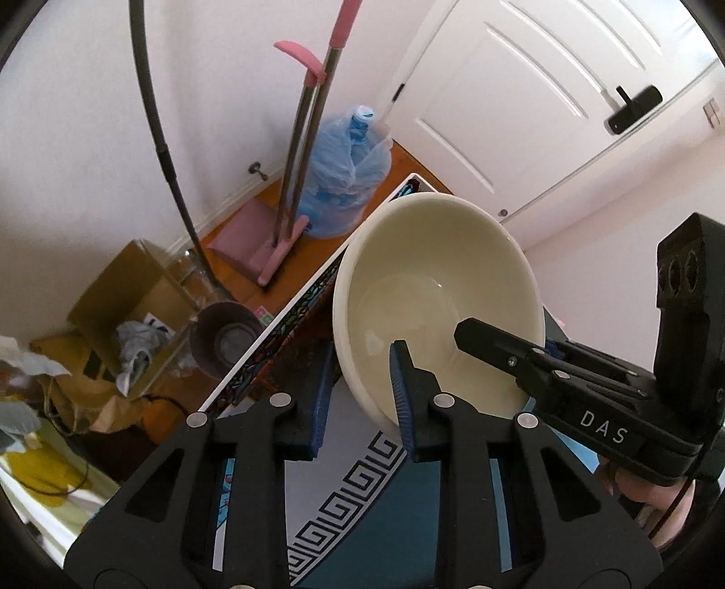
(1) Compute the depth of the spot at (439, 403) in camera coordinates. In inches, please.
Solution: approximately 3.0 in
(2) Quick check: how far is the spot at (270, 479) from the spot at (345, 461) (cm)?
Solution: approximately 10.9 cm
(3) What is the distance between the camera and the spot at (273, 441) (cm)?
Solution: approximately 6.2 cm
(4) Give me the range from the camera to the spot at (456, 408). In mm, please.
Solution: approximately 73 mm
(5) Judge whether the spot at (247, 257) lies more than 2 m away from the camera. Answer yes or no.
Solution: no
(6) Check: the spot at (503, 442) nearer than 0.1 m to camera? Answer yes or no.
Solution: yes
